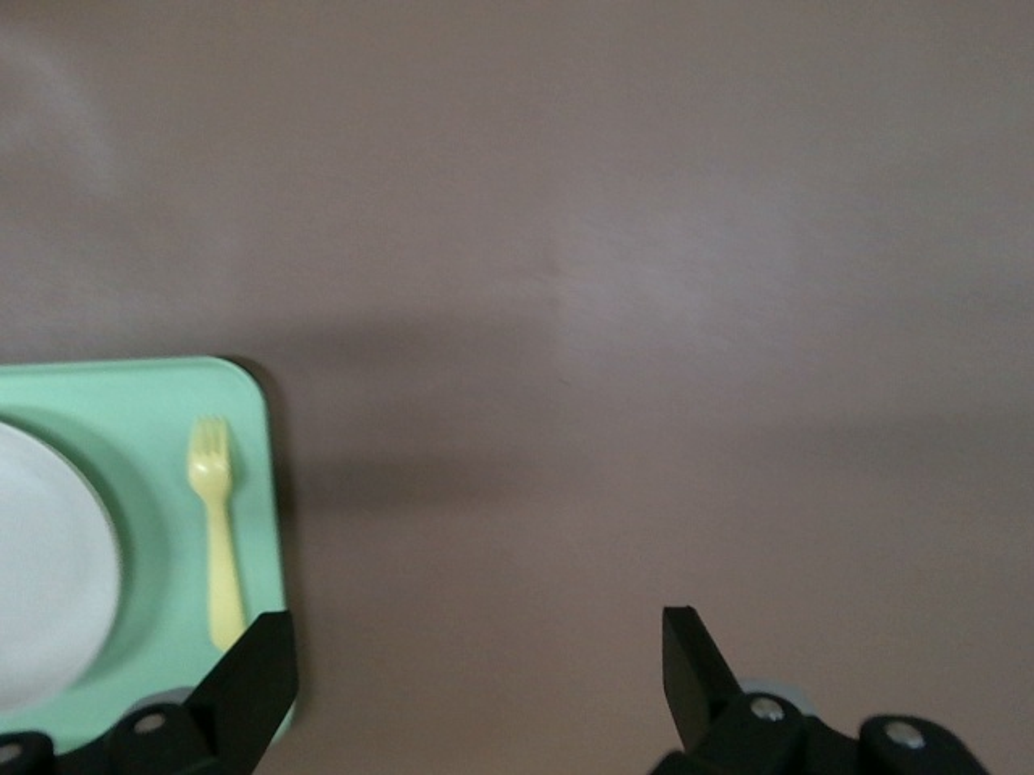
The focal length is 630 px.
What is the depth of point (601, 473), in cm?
41.1
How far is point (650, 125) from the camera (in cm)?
38.6
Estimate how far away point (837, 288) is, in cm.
39.9
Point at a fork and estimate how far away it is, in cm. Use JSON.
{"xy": [210, 477], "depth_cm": 39.8}
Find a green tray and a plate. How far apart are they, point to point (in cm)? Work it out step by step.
Green tray: pixel (120, 418), depth ≈ 39.9 cm
Plate: pixel (58, 548), depth ≈ 40.7 cm
Offset across the image ≈ 9.7 cm
Depth offset = 40.7 - 39.9 = 0.8 cm
Straight-line distance = √(offset across the image² + depth offset²) = √(9.7² + 0.8²) = 9.7 cm
